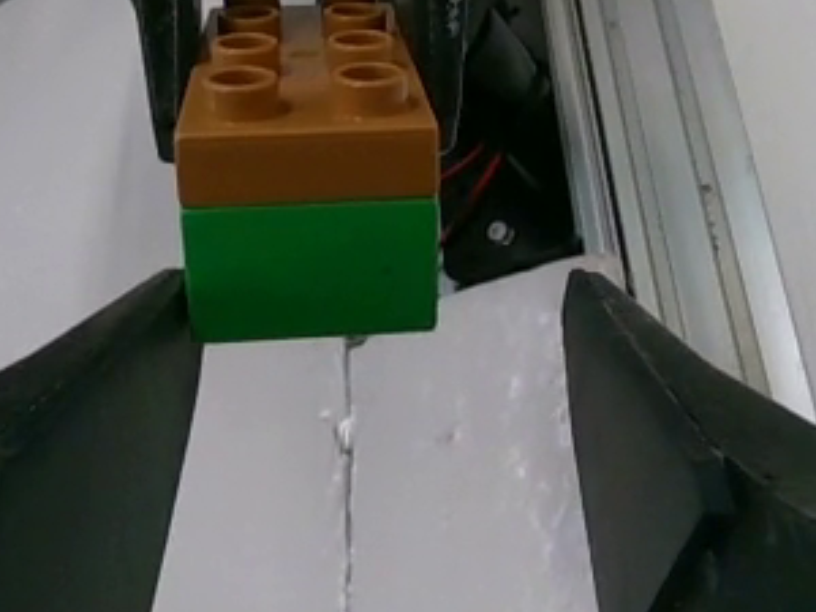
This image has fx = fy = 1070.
Q1. Swinging the camera to the right, is the green brick at (273,270) lost from view earlier or later than the middle of the current shot?
(A) later
(B) earlier
A1. (B)

Q2. Using top-left origin pixel coordinates, which of the brown lego at (297,115) or the green brick at (273,270) has the minimum vertical coordinate?
(A) the green brick
(B) the brown lego
A2. (B)

Q3. Suppose someone pokes the green brick at (273,270) so it slides right in the picture; does it go toward the centre or away from the centre of the frame?
(A) away from the centre
(B) toward the centre
A3. (B)

